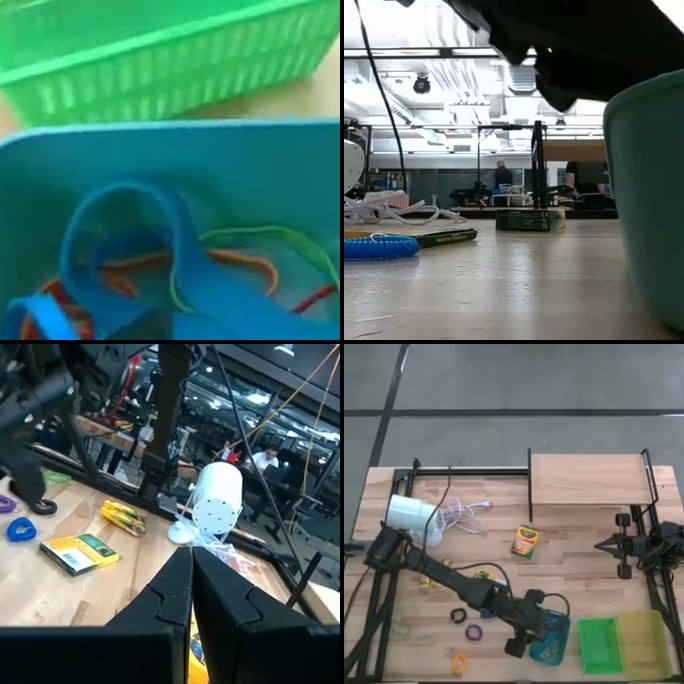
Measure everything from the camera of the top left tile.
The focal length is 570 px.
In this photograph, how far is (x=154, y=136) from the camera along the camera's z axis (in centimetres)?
16.3

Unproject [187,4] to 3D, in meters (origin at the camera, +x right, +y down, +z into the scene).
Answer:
(0.009, -0.079, 0.281)

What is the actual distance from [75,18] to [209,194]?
0.427 feet

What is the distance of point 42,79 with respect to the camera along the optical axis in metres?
0.184

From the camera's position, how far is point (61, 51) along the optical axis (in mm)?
262

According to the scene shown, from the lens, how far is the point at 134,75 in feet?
0.662

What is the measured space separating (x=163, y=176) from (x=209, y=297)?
0.133 ft

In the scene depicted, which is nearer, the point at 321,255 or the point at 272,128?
the point at 272,128

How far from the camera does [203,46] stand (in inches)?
7.94

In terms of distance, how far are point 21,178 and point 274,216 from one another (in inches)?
3.34

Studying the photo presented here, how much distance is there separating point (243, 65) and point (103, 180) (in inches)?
3.23

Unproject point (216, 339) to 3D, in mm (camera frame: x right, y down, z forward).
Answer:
(15, 52, 170)

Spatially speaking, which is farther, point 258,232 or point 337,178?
point 258,232

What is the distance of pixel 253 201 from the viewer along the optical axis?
188 mm

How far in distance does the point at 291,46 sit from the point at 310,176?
0.223ft

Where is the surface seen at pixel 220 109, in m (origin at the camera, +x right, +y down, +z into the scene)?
(0.022, -0.026, 0.243)

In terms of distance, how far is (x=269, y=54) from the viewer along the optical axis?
0.225 metres

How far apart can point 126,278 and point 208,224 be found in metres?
0.034

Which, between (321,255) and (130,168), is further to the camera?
(321,255)

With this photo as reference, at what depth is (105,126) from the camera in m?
0.160

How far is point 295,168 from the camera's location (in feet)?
0.578
